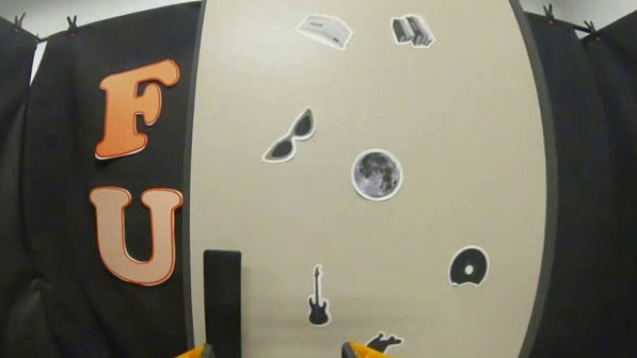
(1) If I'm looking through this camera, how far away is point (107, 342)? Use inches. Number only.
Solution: 33.2
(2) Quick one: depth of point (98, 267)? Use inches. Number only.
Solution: 33.9
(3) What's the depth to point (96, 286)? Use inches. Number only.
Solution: 33.6
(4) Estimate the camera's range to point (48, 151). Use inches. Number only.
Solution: 35.0
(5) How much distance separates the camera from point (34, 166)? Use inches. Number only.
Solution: 34.0
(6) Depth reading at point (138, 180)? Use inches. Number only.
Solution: 34.3
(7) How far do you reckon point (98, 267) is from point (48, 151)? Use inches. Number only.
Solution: 18.6
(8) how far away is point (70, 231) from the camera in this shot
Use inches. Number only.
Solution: 34.5
